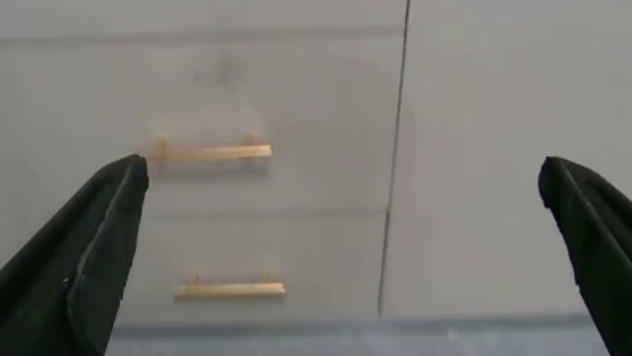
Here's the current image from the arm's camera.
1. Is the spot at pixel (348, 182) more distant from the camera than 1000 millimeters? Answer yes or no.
no
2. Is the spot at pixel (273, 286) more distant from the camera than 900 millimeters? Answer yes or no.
no
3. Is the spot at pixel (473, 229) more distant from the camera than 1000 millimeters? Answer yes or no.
no
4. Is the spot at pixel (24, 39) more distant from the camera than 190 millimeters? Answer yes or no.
yes
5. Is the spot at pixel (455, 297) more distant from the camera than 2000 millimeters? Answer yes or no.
no
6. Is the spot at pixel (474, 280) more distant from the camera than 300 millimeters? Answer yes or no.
yes
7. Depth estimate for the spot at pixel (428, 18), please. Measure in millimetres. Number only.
470
